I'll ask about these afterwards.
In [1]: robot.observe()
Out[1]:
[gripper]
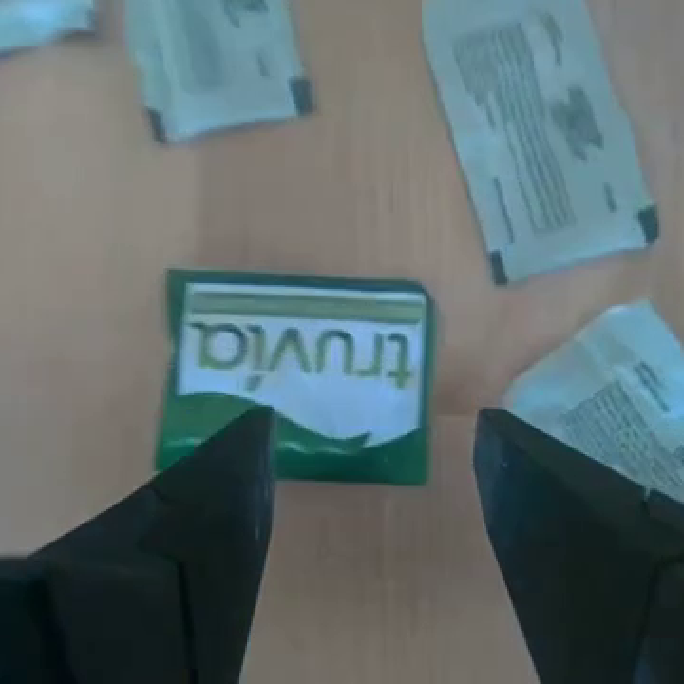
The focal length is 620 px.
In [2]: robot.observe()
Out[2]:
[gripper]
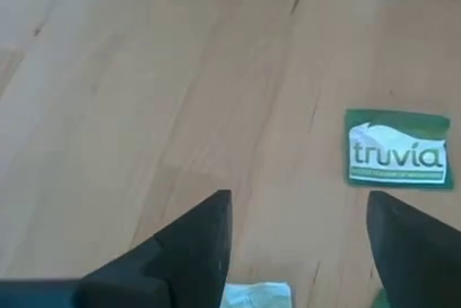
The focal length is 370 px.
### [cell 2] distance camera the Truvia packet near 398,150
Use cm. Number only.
17.9

